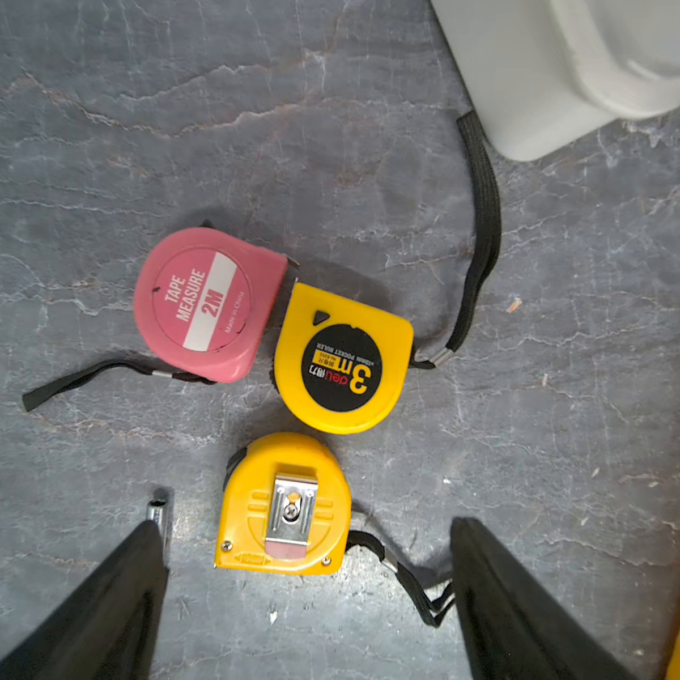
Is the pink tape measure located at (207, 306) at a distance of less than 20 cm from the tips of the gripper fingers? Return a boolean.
true

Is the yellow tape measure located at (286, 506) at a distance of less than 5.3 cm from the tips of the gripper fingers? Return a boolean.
false

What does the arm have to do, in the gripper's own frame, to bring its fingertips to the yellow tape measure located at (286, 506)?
left 0.7 cm, down 5.0 cm, forward 5.2 cm

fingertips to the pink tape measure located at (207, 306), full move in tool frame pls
left 4.1 cm, up 2.3 cm, forward 8.7 cm

